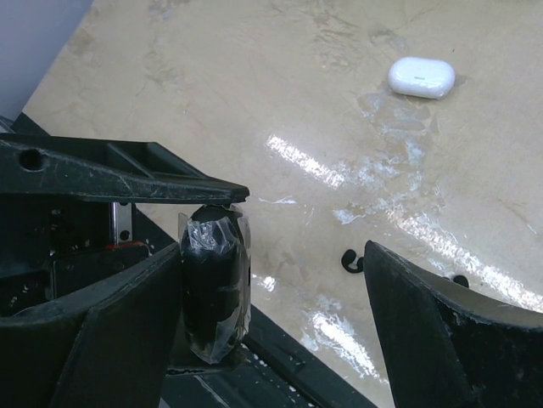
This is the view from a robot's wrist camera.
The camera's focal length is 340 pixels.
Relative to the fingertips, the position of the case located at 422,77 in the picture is higher.
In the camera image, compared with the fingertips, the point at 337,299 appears lower.
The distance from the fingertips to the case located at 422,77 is 29.2 centimetres.
